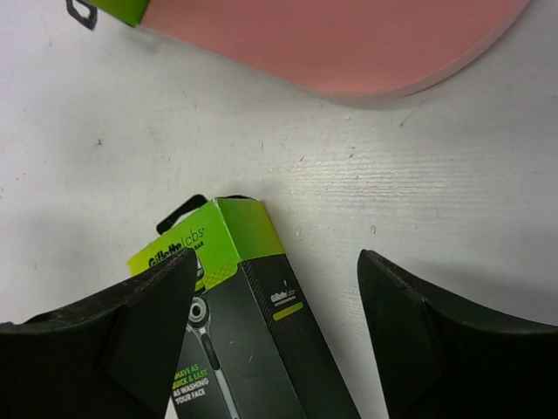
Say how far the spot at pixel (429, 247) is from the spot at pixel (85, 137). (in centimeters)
around 36.3 centimeters
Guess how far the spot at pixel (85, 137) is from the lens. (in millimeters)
around 376 millimeters
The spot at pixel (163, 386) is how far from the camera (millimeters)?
around 108 millimeters
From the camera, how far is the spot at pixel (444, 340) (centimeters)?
around 7.0 centimeters
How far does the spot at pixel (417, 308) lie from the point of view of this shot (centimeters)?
around 8.4 centimeters
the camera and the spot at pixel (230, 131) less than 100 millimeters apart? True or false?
false
